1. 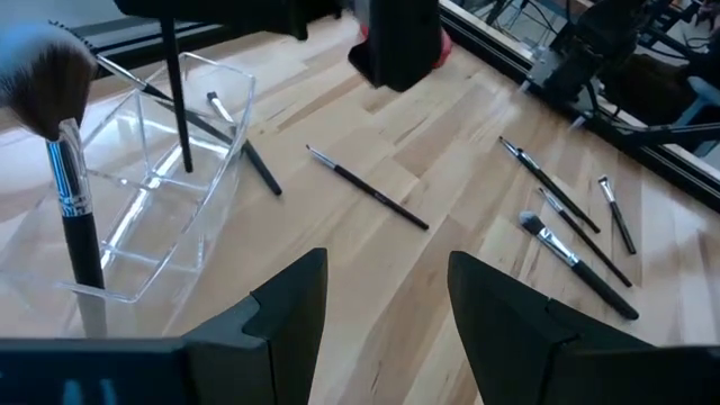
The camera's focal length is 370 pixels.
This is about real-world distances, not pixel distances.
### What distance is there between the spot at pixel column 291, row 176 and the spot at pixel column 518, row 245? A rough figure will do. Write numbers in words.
twenty-four centimetres

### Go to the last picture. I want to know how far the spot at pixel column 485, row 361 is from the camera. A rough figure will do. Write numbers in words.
eight centimetres

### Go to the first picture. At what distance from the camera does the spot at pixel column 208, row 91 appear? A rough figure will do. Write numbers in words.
thirty-six centimetres

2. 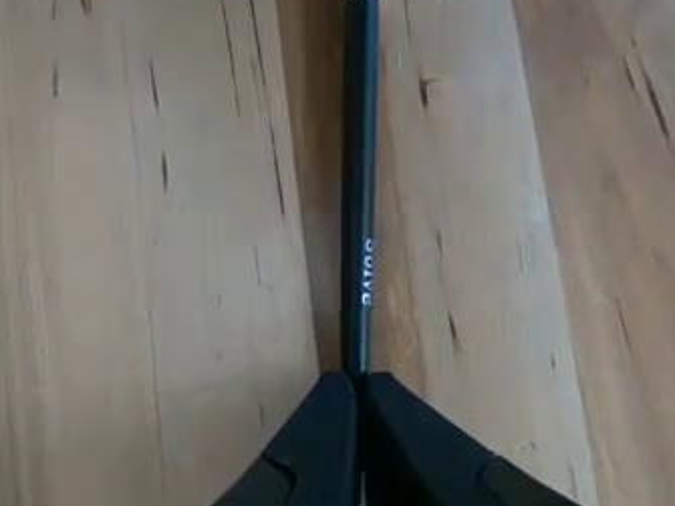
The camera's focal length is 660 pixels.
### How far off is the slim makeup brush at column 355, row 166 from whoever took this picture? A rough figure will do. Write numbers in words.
eight centimetres

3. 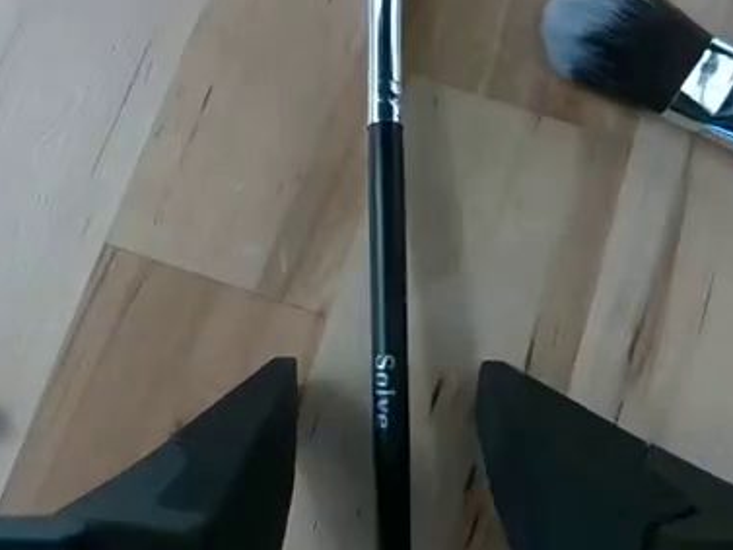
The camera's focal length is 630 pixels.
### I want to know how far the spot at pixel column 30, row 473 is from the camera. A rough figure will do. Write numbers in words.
ten centimetres

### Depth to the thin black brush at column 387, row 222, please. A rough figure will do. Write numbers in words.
eleven centimetres

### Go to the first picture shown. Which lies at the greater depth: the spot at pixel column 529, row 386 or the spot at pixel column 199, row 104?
the spot at pixel column 199, row 104

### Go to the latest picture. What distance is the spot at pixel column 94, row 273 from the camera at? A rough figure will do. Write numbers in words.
eleven centimetres

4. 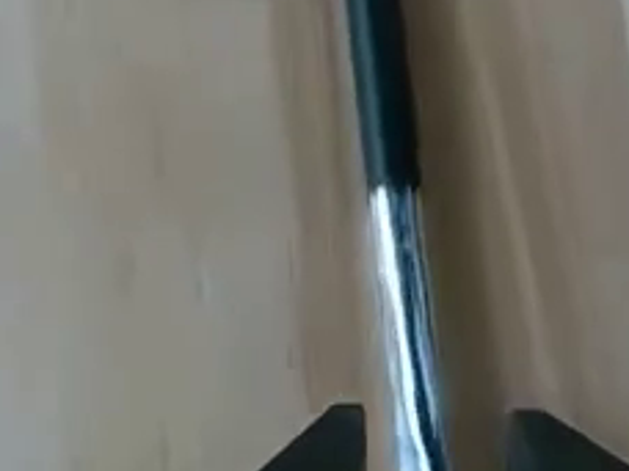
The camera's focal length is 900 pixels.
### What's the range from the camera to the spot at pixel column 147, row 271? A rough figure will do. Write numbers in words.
thirteen centimetres

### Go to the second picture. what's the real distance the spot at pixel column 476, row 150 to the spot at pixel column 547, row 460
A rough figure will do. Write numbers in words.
four centimetres

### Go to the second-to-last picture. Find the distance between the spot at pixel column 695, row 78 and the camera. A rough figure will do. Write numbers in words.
eleven centimetres

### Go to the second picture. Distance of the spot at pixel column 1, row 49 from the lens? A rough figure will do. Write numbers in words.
nine centimetres

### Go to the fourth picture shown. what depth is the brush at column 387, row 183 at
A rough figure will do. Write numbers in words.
thirteen centimetres

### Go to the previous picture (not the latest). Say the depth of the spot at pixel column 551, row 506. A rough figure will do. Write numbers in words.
eight centimetres

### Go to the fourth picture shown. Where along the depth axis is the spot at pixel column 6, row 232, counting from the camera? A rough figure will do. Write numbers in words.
thirteen centimetres

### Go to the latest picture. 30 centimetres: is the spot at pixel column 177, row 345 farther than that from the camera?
no

